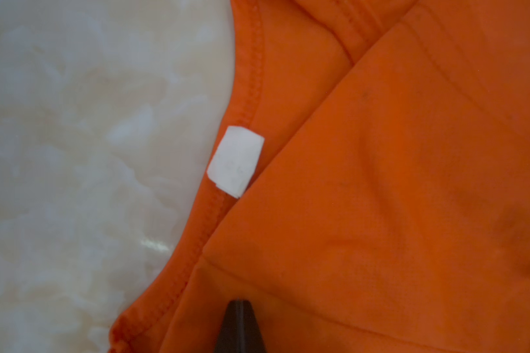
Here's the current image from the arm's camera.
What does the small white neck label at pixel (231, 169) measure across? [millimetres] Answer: 19
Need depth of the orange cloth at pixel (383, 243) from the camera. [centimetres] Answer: 9.2
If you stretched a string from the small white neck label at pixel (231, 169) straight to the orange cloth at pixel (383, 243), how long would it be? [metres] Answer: 0.070
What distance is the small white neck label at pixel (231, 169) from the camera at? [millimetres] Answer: 95
